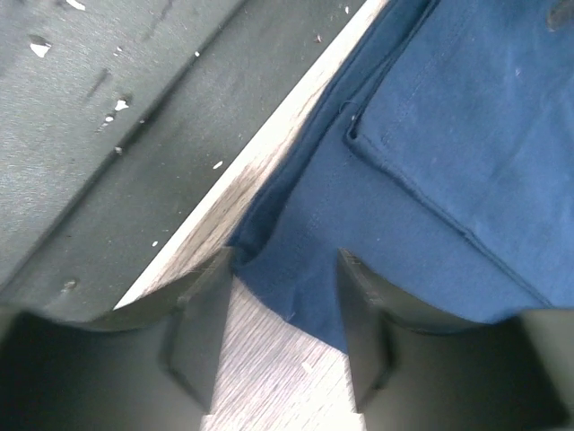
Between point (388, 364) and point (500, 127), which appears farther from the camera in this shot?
point (500, 127)

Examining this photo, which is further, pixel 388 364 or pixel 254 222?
pixel 254 222

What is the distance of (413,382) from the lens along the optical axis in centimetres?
5.9

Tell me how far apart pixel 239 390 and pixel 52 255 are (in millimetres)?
106

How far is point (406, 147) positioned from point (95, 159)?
13.9 centimetres

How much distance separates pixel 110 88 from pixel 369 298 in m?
0.110

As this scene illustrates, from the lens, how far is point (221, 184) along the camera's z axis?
155mm

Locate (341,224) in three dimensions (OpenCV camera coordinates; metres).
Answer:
(0.026, 0.004, 0.172)

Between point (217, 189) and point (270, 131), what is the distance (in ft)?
0.115

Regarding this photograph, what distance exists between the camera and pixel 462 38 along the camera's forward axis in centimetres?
17.6

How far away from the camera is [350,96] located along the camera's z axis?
0.528 feet

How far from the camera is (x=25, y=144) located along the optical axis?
116 mm

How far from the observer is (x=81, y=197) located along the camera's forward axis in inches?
5.49

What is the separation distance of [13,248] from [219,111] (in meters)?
0.092

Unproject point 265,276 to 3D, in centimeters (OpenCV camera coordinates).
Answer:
(-1.1, 2.8, 16.3)

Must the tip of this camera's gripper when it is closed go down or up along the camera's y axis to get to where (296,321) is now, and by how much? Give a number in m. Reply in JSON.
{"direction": "down", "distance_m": 0.034}

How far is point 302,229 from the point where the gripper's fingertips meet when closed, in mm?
22

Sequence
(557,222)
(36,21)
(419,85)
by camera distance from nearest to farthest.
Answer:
(36,21)
(419,85)
(557,222)

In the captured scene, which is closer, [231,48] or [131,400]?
[131,400]

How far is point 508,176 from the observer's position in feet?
0.672

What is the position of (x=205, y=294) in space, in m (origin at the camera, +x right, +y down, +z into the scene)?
(-0.024, 0.023, 0.100)

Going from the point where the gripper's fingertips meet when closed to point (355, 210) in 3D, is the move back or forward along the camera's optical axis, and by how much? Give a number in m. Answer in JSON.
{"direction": "forward", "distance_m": 0.024}

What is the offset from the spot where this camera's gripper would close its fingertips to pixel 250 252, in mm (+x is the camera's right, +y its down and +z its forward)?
(-14, -1, 11)

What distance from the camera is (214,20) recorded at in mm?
129

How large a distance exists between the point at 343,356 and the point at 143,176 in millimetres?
139

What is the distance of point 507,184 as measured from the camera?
205 millimetres

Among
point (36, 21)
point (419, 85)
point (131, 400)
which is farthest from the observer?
point (419, 85)
